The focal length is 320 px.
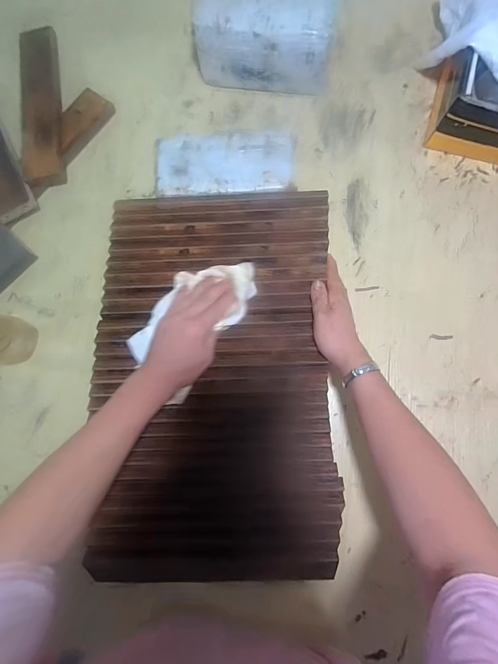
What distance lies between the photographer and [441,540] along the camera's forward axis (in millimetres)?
280

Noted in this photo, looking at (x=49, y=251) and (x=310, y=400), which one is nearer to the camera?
(x=310, y=400)

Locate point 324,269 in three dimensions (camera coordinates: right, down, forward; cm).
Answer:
(10.4, -8.6, 44.4)

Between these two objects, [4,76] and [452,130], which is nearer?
[452,130]

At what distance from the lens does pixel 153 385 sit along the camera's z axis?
1.183ft

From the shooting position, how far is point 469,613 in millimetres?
223

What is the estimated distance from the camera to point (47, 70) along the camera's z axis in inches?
21.88

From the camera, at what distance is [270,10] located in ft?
1.50

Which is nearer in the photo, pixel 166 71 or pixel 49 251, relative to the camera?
pixel 49 251

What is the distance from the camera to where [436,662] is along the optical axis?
223 millimetres

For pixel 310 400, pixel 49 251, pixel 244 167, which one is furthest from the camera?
pixel 49 251

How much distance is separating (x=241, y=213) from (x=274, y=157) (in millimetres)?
95

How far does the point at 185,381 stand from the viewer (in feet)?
1.24

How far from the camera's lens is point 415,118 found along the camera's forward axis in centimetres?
54.2

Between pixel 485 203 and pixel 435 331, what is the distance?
0.23 metres

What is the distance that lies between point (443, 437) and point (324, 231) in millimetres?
335

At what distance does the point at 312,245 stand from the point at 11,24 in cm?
69.6

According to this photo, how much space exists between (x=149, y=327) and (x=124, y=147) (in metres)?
0.34

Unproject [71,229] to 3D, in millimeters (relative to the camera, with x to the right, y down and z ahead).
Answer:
(-290, -167, 523)

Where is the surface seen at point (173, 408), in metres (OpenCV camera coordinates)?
(-0.098, 0.099, 0.412)

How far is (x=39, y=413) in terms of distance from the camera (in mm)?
481

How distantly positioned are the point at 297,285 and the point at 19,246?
45.2cm

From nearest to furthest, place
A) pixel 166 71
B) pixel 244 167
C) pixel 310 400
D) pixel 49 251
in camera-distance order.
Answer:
pixel 310 400 → pixel 244 167 → pixel 49 251 → pixel 166 71
